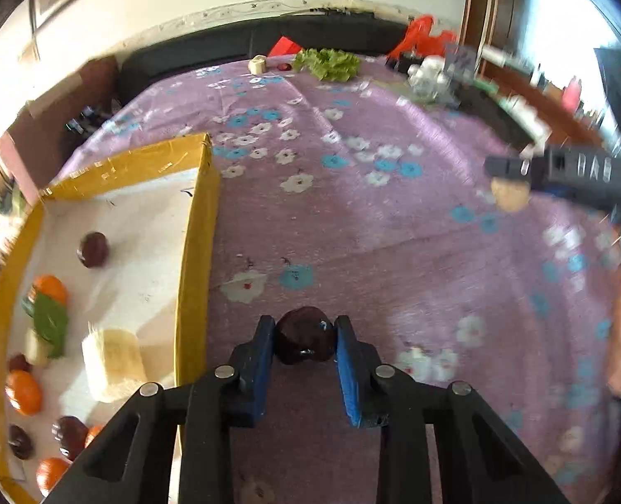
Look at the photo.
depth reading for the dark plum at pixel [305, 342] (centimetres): 11
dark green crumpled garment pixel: not in this picture
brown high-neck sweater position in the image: not in view
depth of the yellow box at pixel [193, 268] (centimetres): 12
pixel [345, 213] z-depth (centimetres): 18
